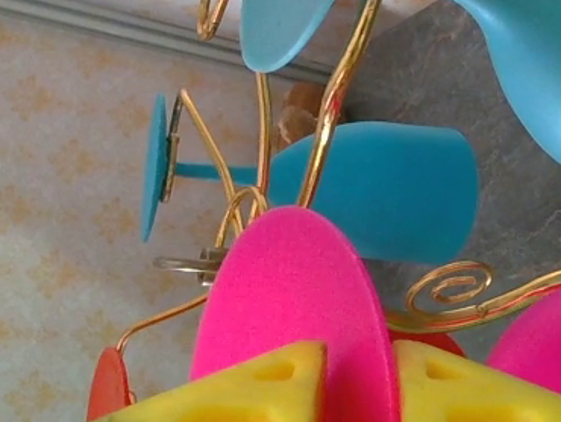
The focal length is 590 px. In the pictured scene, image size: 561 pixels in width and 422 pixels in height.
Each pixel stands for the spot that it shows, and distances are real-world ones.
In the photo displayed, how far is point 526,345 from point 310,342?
8.0cm

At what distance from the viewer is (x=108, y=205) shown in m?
0.814

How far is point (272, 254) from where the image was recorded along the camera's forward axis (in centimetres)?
11.9

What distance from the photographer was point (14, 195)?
30.43 inches

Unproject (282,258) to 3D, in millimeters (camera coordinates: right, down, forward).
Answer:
(1, 9, 115)

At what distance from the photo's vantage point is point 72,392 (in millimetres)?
788

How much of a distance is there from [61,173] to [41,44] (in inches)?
6.68

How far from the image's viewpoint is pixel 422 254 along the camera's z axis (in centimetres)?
32.8

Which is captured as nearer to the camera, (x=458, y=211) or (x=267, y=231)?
(x=267, y=231)

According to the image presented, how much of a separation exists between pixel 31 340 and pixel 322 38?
20.89 inches

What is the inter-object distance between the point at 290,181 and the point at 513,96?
6.39 inches

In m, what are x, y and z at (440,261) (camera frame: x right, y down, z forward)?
(0.091, 0.029, 0.334)

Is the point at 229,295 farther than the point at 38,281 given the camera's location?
No

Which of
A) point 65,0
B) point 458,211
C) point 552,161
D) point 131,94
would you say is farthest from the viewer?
point 131,94

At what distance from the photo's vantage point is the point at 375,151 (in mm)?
310

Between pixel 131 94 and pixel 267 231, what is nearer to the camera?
pixel 267 231

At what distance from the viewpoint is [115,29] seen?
0.803 m

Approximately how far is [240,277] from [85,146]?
72.7 cm

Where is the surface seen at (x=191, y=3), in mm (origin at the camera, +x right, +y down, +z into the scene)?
(-113, -265, 757)

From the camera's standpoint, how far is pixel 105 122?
819 millimetres

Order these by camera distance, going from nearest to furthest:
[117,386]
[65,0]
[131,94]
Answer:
[117,386] → [65,0] → [131,94]

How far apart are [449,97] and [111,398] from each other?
484 millimetres

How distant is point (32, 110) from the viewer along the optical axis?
78.5 cm
